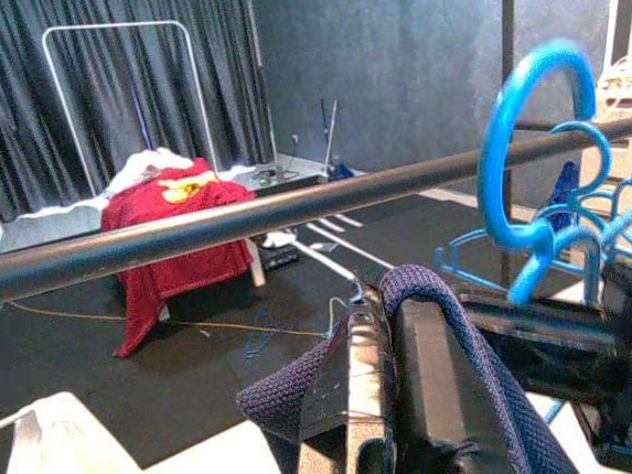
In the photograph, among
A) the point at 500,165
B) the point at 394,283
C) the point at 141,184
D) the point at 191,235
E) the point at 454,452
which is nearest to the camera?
the point at 454,452

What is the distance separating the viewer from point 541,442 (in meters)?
0.099

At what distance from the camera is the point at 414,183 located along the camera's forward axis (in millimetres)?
356

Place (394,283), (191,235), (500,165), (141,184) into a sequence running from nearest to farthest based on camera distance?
(394,283), (500,165), (191,235), (141,184)

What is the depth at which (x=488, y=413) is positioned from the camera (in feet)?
0.198

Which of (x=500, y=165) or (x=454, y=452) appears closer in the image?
(x=454, y=452)

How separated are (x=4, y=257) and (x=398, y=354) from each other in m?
0.239

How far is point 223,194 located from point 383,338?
1.538m

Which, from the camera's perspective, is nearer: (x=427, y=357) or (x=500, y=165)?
(x=427, y=357)

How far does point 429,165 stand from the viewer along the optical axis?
1.193 feet

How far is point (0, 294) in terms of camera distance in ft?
0.756

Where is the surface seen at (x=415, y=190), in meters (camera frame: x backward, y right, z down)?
(-0.359, 0.080, -0.037)

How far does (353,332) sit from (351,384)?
0.038 feet

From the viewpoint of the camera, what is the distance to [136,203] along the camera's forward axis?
1587 millimetres

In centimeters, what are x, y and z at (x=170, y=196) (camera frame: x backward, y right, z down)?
(-159.4, -50.8, -14.0)

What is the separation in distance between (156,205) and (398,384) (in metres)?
1.591

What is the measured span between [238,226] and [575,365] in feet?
0.659

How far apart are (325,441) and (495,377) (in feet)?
0.166

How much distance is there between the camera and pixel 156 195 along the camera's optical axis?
5.301 ft

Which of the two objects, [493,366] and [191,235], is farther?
[191,235]

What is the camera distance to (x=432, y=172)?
0.360 meters

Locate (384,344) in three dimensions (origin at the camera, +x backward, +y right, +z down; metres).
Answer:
(-0.072, 0.011, 0.017)

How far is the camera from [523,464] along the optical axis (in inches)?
3.55
